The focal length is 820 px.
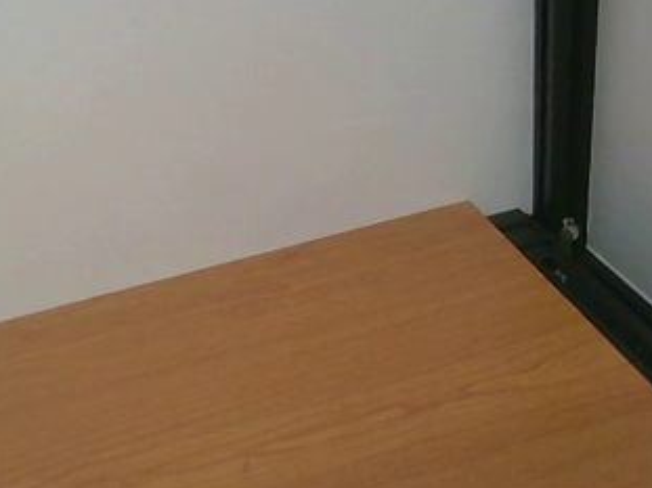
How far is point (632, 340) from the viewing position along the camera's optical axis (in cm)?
49.4

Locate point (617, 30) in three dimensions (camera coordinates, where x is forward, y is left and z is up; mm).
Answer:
(527, -178, 131)

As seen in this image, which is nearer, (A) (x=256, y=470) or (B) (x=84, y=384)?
(A) (x=256, y=470)

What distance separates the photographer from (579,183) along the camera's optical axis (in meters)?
0.605

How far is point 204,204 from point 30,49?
0.495 feet

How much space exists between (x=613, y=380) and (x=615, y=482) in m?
0.073

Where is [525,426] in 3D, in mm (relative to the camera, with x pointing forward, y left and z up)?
(411, -98, -91)

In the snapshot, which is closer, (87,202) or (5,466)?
(5,466)

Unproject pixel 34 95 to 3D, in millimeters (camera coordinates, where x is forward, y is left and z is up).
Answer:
(496, 179, 91)

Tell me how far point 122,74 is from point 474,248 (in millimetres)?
256

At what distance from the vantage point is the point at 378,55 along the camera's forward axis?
0.546 m

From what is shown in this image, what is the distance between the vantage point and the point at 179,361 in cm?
49.4

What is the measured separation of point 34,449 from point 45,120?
0.203m

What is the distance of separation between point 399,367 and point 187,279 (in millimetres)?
184

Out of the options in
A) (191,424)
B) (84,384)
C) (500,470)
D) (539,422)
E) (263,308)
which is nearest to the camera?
(500,470)

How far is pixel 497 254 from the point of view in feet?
1.815

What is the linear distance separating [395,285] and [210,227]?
0.136 meters

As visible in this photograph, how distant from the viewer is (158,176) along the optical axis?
21.38 inches

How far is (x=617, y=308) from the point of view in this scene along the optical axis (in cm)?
52.3

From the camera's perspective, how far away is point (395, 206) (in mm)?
606

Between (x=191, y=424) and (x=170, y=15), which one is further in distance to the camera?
(x=170, y=15)

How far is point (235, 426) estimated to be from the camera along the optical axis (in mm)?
436

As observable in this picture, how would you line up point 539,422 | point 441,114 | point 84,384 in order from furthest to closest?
point 441,114 → point 84,384 → point 539,422
